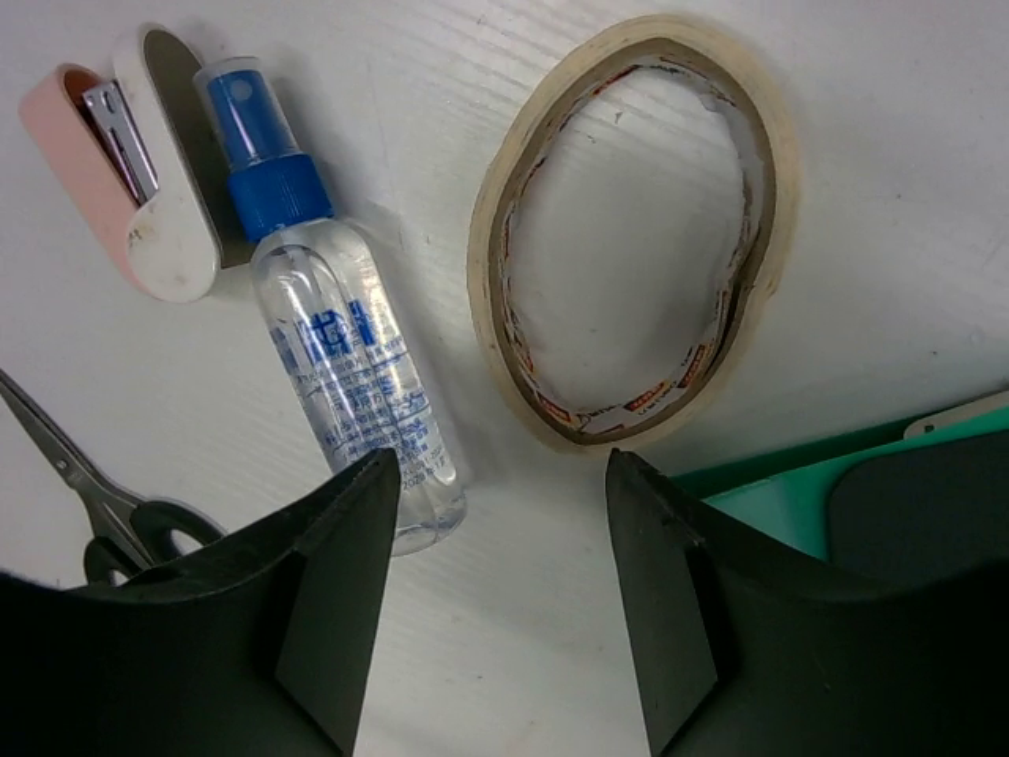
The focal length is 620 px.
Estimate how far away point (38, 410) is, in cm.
20.6
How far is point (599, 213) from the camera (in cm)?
16.2
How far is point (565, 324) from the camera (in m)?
0.172
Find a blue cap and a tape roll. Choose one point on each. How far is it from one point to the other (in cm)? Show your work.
Blue cap: pixel (278, 193), depth ~ 15.1 cm
Tape roll: pixel (705, 59), depth ~ 13.5 cm
Gap in the image plane ~ 10.2 cm
Depth gap = 15.1 - 13.5 = 1.6 cm
Straight-line distance = sqrt(gap in the image plane**2 + depth gap**2) = sqrt(10.2**2 + 1.6**2) = 10.3 cm
